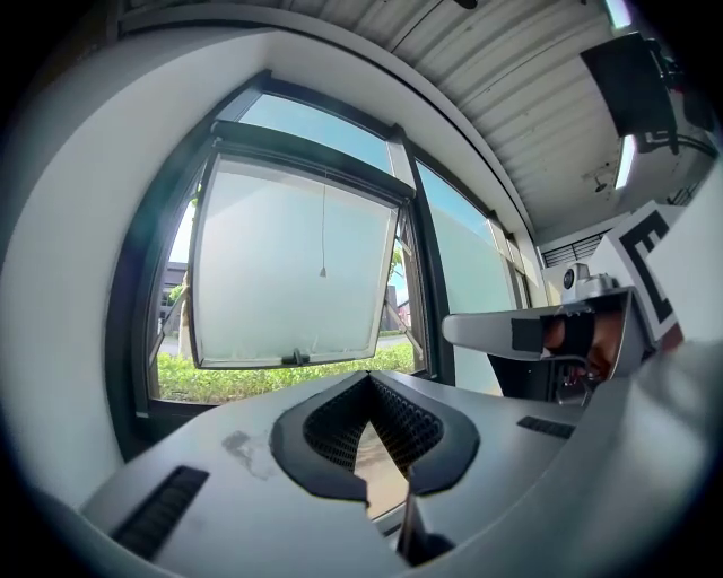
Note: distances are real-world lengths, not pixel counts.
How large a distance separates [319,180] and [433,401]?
751mm

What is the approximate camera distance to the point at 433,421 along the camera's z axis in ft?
0.177

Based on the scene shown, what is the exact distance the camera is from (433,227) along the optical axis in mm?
720

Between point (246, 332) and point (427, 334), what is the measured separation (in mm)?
688

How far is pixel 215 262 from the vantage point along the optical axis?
48.9 cm

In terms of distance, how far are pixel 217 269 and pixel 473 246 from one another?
5.256 ft

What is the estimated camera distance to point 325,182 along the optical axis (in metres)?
0.617

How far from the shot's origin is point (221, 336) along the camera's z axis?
0.528 meters

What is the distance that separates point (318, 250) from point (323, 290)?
0.173 m

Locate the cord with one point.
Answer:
(323,226)

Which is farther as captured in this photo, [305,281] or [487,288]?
[487,288]

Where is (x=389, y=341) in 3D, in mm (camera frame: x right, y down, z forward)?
(123, 266, 816)

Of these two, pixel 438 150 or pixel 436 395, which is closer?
pixel 436 395

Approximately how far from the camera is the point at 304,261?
656mm

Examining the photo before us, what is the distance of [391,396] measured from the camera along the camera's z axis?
8.0 cm

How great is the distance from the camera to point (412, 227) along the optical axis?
70.9cm

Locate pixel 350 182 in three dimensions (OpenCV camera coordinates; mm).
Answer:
(-54, -429, 628)

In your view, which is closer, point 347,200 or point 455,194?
point 347,200
